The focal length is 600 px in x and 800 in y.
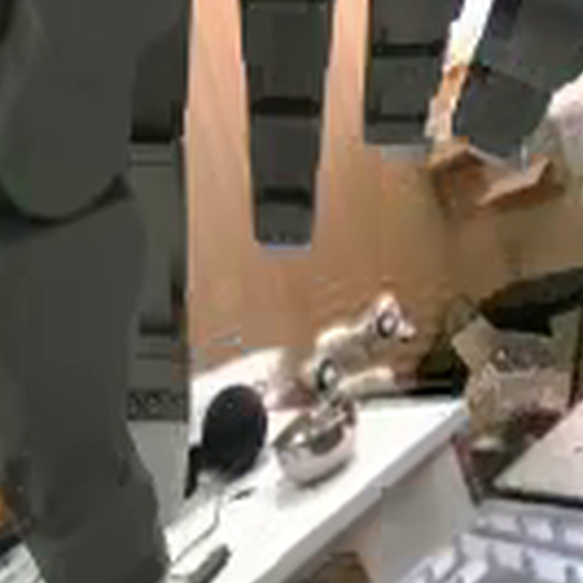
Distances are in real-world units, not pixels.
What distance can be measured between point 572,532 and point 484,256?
10.459 feet

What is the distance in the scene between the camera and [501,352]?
268.2 cm

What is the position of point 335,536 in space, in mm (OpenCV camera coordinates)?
(47, 199, 640)

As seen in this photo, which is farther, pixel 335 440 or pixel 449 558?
pixel 335 440

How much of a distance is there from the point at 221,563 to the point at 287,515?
0.088 metres

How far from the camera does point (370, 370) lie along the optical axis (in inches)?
108.34

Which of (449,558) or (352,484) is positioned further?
(352,484)

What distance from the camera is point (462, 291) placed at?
3.502 metres

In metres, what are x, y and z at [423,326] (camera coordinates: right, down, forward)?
(0.708, 0.147, 3.316)

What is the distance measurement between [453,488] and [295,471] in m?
0.189

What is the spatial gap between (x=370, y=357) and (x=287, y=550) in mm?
2571

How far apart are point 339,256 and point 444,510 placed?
94.67 inches

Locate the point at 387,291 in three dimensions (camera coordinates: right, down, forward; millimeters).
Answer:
(504, 4, 3224)

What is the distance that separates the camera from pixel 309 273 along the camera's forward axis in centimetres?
298.8

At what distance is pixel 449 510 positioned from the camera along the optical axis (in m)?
0.719

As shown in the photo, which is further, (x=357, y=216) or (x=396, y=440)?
(x=357, y=216)

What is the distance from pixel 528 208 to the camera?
307.9 cm

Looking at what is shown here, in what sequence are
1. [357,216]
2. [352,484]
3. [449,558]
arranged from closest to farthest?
[449,558]
[352,484]
[357,216]

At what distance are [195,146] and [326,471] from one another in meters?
2.199

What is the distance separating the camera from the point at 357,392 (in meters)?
2.709

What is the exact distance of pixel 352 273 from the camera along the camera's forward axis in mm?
3123

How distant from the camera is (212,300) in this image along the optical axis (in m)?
2.694

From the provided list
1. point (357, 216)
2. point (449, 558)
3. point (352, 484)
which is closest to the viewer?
point (449, 558)
